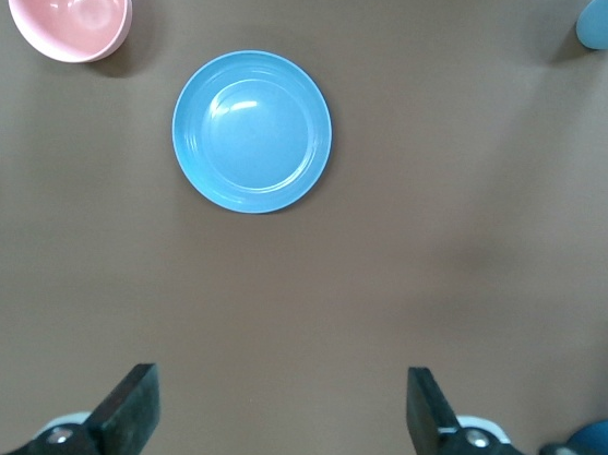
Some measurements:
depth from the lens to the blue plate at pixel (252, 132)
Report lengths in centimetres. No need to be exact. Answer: 54 cm
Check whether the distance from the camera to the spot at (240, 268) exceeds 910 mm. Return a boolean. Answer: false
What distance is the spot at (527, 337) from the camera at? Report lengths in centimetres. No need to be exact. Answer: 58 cm
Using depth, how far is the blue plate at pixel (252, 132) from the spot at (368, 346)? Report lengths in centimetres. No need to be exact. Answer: 33 cm
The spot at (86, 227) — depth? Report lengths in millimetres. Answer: 581 mm
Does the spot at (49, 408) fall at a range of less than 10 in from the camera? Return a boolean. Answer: false
